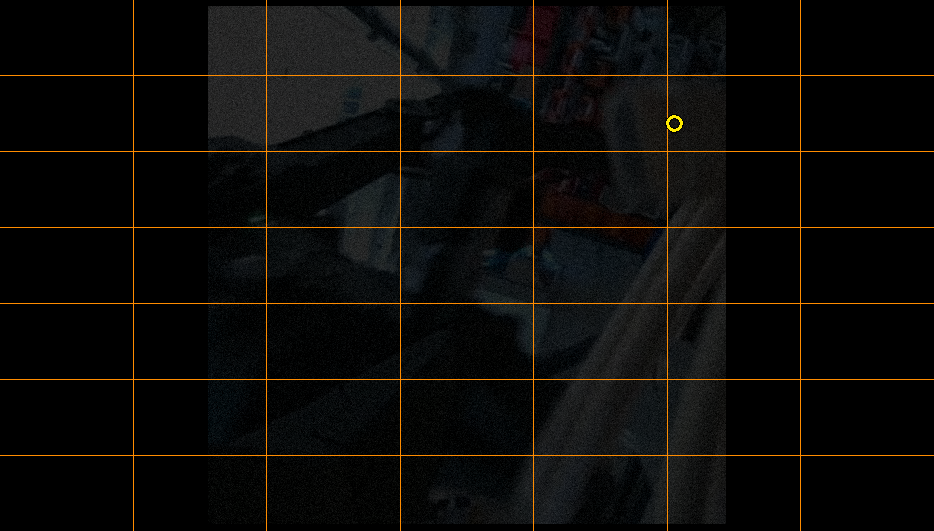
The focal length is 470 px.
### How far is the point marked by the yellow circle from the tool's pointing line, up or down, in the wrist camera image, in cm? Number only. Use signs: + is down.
-5.1

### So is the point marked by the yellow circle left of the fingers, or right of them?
right

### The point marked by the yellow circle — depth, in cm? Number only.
8.0

